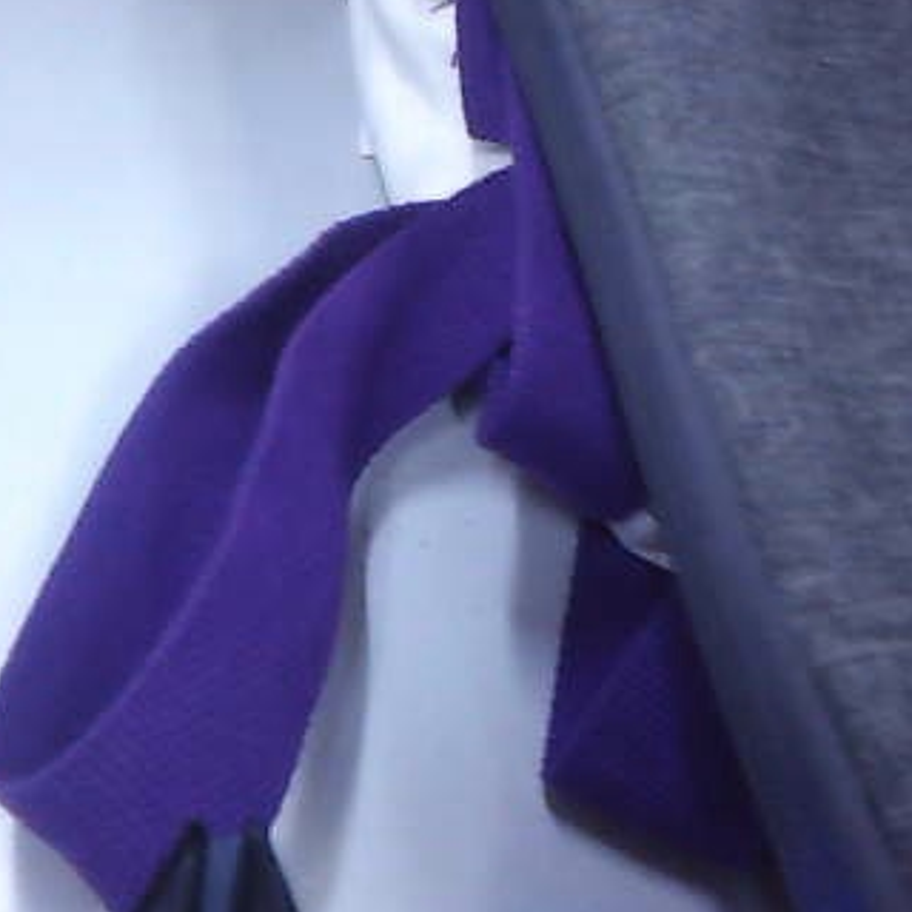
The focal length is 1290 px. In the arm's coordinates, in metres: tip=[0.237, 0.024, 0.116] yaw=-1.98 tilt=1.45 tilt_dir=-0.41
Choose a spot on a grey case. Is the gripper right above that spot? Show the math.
Grey case: at (785, 92)
Going straight down, the gripper lands: below the picture
Gap right in the picture ≈ 0.084 m
Gap up in the picture ≈ 0.160 m
Picture right, in the arm's axes = (cos(yaw), sin(yaw)) = (cos(-1.98), sin(-1.98)) = (-0.398, -0.917)
Picture up, in the arm's axes = (-sin(yaw), cos(yaw)) = (0.917, -0.398)
Move = gap right · picture right + gap up · picture up = 0.084 · (-0.398, -0.917) + 0.160 · (0.917, -0.398) = (0.113, -0.141) m
Goal = tip + move = (0.237, 0.024) + (0.113, -0.141) = (0.350, -0.117) m
Distance to move = √(0.113² + (-0.141)²) = 0.181 m
Lined up (within 0.02 m)? 0.181 ≥ 0.02, so no
